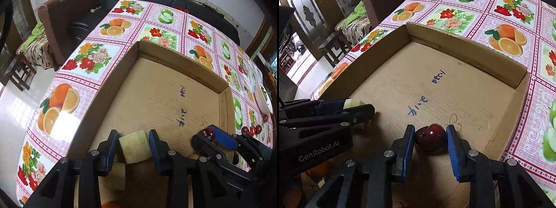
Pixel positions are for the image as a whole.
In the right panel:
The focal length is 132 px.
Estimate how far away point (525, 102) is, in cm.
13.4
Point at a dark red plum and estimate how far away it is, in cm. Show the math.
Location: (431, 138)
Endpoints: (416, 145), (446, 135)
Apparent size = sqrt((446 - 416)^2 + (145 - 135)^2) = 32 px
Actual size: about 2.7 cm
Depth = focal length * actual size / apparent size = 132 * 2.7 / 32 = 11.1 cm
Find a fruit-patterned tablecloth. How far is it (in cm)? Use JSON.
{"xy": [511, 18], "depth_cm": 20.6}
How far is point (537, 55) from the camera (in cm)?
16.4
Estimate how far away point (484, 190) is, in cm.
4.5
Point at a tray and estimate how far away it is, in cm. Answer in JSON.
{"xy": [468, 50], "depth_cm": 16.0}
